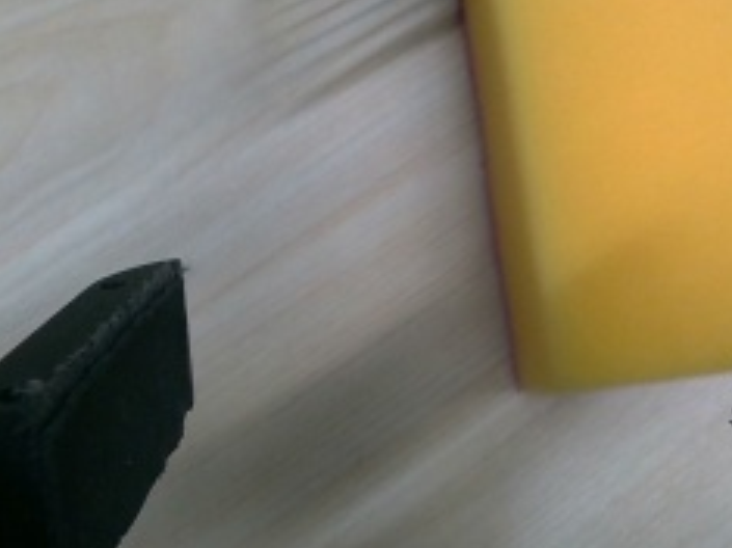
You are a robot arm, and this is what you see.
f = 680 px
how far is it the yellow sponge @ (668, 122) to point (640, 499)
81 mm

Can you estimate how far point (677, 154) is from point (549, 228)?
30 mm

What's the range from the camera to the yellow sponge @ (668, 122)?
129 mm

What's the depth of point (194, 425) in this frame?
145 mm

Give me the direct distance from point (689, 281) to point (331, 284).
73 mm

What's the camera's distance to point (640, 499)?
145 mm

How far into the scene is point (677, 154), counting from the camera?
128 mm

